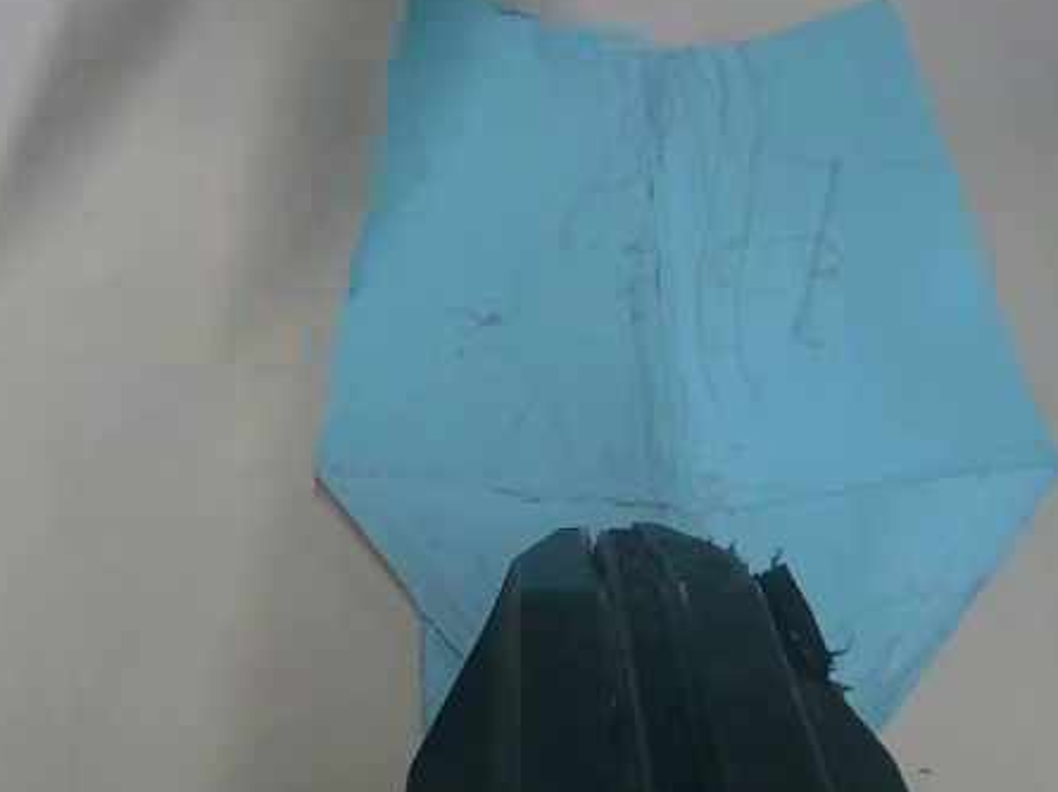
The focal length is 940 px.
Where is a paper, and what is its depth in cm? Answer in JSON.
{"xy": [669, 286], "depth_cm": 11.2}
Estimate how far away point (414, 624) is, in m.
0.099
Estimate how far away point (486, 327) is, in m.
0.116
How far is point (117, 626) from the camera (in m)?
0.104
